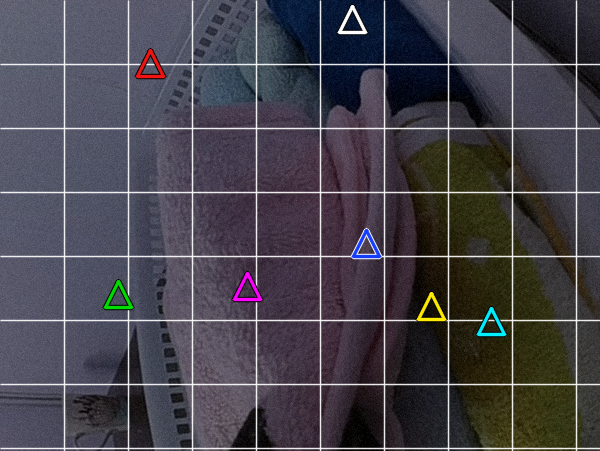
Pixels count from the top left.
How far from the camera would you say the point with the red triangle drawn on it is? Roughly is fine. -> 30cm
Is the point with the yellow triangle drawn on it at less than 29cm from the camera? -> yes
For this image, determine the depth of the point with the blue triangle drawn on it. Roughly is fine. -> 9cm
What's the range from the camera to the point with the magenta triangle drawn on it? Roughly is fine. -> 9cm
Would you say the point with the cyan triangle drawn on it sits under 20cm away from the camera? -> yes
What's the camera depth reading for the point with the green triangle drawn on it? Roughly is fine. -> 57cm
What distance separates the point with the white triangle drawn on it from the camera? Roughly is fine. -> 16cm
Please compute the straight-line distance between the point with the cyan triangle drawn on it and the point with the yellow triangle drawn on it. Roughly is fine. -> 2cm
